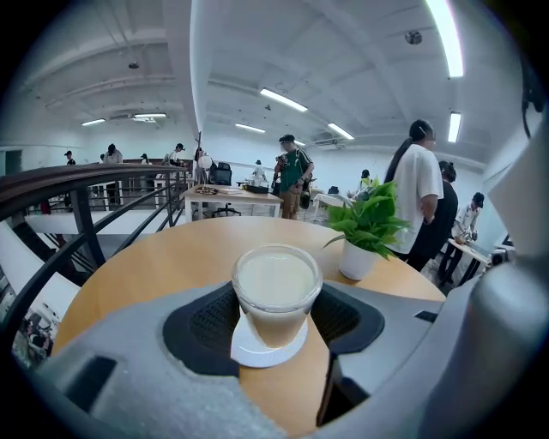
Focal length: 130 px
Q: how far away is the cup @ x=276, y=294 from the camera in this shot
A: Approximately 0.07 m.
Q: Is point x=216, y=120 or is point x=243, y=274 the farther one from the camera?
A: It's point x=216, y=120.
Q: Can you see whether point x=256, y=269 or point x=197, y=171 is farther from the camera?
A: The more distant is point x=197, y=171.
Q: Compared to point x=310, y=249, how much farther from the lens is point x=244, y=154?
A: 5.13 m behind.
